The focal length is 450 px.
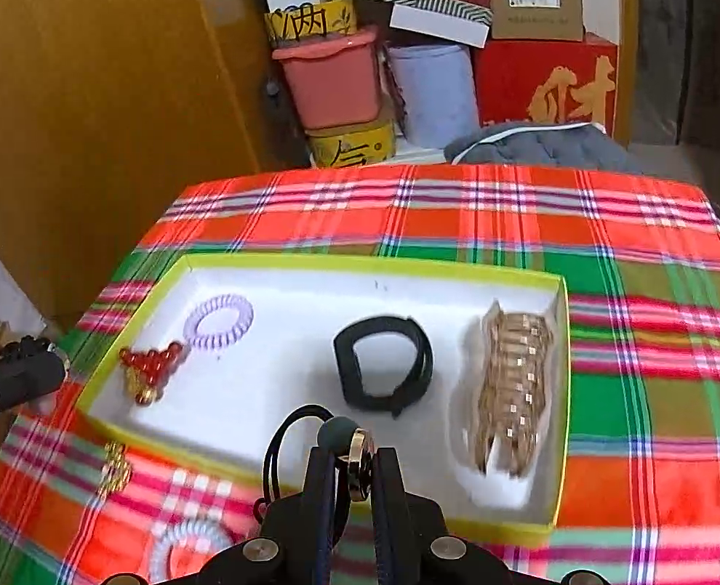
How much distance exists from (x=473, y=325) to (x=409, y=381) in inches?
2.64

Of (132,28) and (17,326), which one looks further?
(17,326)

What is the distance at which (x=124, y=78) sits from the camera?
2.131 feet

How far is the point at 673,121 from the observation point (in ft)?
4.49

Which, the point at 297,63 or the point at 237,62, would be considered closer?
the point at 237,62

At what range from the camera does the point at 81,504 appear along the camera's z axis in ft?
0.72

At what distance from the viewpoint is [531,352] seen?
19.3cm

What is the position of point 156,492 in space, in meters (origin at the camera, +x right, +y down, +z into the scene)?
(-0.119, 0.113, 0.222)

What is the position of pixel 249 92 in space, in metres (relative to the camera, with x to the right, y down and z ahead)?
(-0.203, -0.381, 0.766)

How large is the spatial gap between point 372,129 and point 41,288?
0.95 m

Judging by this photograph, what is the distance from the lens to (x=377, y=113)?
3.223ft

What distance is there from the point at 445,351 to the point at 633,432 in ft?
0.39

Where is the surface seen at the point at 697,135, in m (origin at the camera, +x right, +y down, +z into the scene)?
(1.377, -0.701, 1.373)

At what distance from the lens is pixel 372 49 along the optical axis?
87.6 centimetres

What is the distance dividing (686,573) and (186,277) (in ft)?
1.26

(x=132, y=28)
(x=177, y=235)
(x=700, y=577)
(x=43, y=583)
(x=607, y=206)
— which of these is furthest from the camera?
(x=132, y=28)

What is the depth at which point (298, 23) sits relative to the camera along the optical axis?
0.83m

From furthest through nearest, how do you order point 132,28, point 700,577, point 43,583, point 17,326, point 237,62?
point 17,326 > point 237,62 > point 132,28 > point 43,583 > point 700,577

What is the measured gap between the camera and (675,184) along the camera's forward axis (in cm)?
35.2

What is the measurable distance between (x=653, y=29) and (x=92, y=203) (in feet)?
5.91

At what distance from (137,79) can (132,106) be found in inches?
2.19

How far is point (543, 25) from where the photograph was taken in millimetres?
881

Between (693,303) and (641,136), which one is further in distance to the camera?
(641,136)
